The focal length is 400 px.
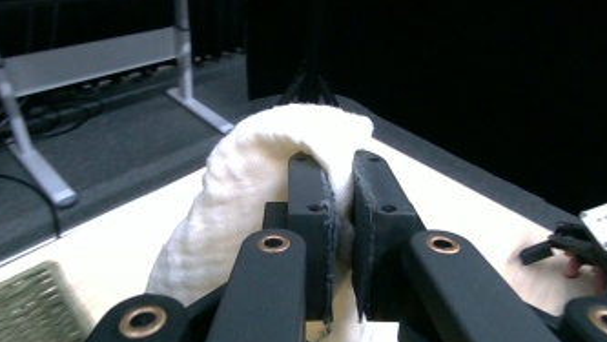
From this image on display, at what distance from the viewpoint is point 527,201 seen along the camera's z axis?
1536 mm

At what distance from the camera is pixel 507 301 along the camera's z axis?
0.058m

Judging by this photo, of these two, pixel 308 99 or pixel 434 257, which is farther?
pixel 308 99

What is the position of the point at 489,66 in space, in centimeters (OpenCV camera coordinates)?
(63.6, -35.9, 134.1)

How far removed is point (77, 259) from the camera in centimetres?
44.6

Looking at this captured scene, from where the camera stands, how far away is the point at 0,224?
50.86 inches

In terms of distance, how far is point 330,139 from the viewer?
0.106m

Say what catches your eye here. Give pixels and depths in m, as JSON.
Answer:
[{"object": "towel", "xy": [232, 202], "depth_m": 0.117}]

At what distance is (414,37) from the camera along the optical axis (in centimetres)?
148.9

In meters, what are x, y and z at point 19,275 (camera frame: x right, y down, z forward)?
(-0.215, 0.079, 0.296)

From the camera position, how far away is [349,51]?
174.4 cm

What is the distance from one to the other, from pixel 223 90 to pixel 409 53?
3.425 feet

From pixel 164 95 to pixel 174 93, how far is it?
0.066 metres

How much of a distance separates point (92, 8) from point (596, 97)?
1885mm

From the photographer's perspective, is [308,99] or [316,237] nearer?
[316,237]

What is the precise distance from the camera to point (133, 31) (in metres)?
1.797

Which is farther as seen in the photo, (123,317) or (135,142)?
(135,142)

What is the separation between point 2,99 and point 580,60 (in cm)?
192.9
